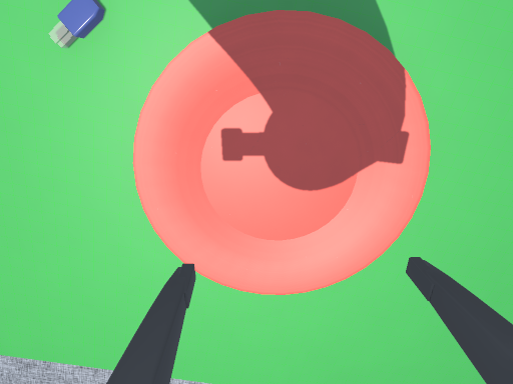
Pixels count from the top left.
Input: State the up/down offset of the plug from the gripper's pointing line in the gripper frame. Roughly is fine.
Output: I'd say 11 cm up.
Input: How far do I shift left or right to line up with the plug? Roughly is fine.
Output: About 14 cm to the left, I think.
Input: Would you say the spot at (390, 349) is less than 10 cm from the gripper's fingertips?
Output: no
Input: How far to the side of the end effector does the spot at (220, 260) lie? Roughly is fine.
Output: Should be 5 cm to the left.
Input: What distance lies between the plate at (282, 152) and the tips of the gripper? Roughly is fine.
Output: The gap is 14 cm.
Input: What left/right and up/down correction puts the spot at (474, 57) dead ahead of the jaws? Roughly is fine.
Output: Approximately 16 cm to the right and 9 cm up.
